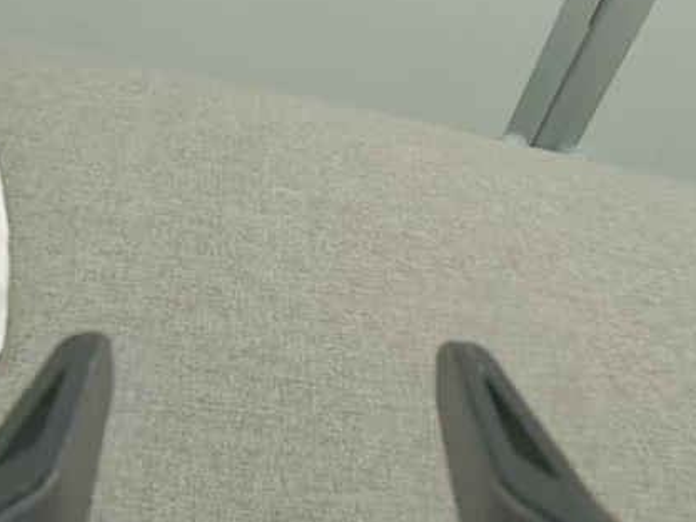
Q1. Please tell me whether the surface at x=296, y=242 or the surface at x=259, y=134 is farther from the camera.
A1. The surface at x=259, y=134.

Q2. Let me check the distance from the surface at x=176, y=442 to the surface at x=478, y=69.
A2. Around 57.9 centimeters.

Q3. Find the distance between the surface at x=296, y=242 and the surface at x=167, y=135.
A3. Around 8.0 centimeters.

Q4. Depth to the surface at x=478, y=69, please.
A4. Around 71.6 centimeters.

